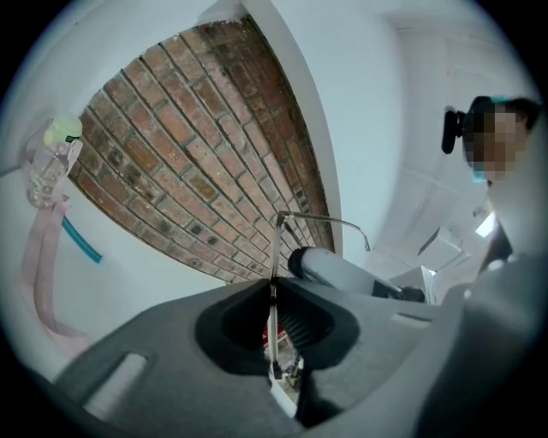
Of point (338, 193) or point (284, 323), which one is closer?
point (284, 323)

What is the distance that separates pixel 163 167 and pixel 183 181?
0.069m

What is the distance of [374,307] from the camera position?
49 mm

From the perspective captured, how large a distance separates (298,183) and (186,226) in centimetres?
48.4

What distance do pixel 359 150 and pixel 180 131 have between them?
0.645 meters

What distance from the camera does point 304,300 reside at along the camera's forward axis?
0.238 feet

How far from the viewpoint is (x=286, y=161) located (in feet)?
1.597

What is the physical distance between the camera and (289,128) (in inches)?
16.77

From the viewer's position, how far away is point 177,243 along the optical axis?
373 millimetres

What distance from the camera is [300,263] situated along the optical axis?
0.092m

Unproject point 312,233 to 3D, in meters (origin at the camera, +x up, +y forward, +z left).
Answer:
(-0.109, 0.872, -0.260)

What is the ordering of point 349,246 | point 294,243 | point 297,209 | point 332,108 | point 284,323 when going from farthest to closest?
point 349,246 → point 294,243 → point 297,209 → point 332,108 → point 284,323

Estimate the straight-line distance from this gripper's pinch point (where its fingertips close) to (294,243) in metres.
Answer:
0.705

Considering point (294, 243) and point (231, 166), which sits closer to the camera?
point (231, 166)

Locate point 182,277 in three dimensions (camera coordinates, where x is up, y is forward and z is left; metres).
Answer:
(-0.206, 0.364, 0.313)

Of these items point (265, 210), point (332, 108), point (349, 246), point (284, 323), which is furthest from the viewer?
point (349, 246)

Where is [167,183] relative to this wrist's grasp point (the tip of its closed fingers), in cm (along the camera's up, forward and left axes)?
(14.7, 17.9, 30.2)

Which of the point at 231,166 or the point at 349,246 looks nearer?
the point at 231,166

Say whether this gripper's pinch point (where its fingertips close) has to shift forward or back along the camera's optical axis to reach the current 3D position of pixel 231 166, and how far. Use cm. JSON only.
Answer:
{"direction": "forward", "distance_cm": 26.9}

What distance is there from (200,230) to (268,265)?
1.513ft

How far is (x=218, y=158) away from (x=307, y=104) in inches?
12.62

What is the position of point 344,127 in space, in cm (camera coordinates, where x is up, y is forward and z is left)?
(30.8, 35.8, -23.9)

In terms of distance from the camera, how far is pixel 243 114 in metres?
0.322

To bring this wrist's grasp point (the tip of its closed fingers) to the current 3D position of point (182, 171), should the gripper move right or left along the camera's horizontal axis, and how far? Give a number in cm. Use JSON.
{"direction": "left", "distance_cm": 26.1}

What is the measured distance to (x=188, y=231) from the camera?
0.382 metres

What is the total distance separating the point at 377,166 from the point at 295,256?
86.0cm

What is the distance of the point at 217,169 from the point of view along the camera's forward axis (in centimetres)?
35.7
